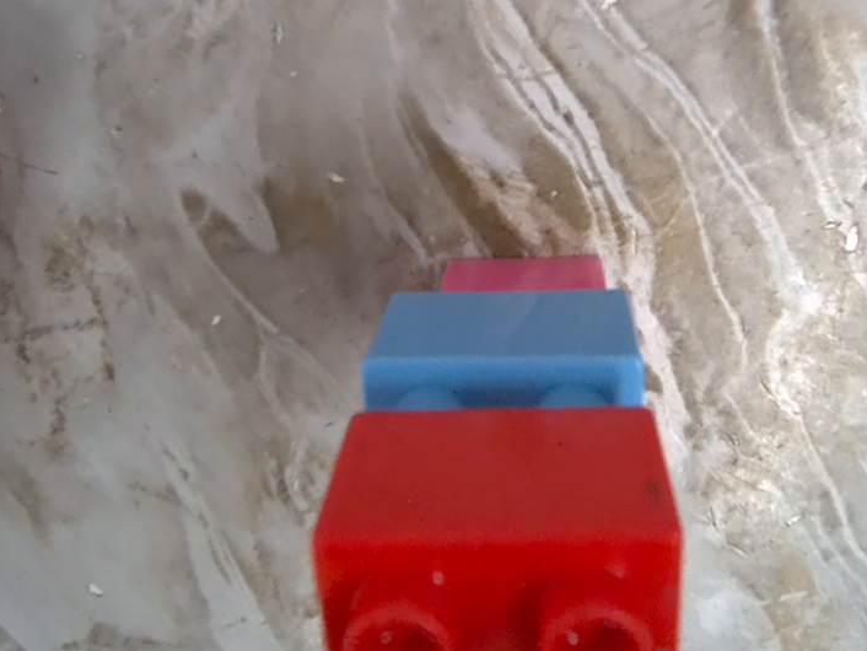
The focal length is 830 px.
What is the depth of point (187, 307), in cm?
17.6
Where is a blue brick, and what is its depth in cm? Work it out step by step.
Location: (464, 346)
Opposite edges: (370, 352), (638, 348)
Size in pixels = √((638 - 370)² + (352 - 348)²) = 268 px
True size ≈ 3.0 cm
Depth = focal length · true size / size in pixels = 830 · 3.0 / 268 = 9.3 cm
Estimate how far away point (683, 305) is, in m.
0.171
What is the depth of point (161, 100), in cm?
16.3
